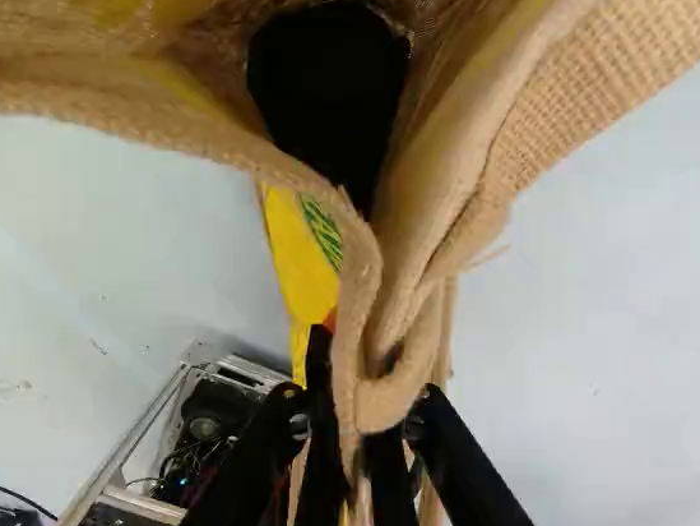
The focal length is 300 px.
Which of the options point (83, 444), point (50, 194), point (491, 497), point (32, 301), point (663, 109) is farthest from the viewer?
point (83, 444)

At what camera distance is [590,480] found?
761 mm

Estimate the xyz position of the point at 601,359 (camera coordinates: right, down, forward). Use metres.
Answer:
(0.516, 0.199, 0.609)

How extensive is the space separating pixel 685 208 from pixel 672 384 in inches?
16.16

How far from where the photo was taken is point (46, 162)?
0.503 m

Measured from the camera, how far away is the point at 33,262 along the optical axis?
1.872 feet

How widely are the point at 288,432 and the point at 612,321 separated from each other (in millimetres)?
699

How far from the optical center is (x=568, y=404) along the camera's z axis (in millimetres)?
658

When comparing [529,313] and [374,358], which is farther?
[529,313]

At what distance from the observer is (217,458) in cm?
51.7

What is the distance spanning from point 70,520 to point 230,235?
1.305ft

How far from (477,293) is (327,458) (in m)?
0.524

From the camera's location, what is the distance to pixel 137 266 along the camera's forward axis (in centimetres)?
57.0

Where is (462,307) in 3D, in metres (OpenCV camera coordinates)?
(0.212, 0.084, 0.573)

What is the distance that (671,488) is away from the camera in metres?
0.774

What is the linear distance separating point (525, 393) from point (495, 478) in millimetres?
690

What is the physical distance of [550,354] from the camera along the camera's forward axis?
60.8 cm

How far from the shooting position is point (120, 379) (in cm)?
67.3

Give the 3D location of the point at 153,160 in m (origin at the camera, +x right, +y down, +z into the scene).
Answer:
(-0.317, -0.165, 0.496)

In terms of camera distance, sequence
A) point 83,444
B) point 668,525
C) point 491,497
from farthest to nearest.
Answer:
point 668,525 → point 83,444 → point 491,497

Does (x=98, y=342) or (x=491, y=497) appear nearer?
(x=491, y=497)

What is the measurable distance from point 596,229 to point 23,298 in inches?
42.36
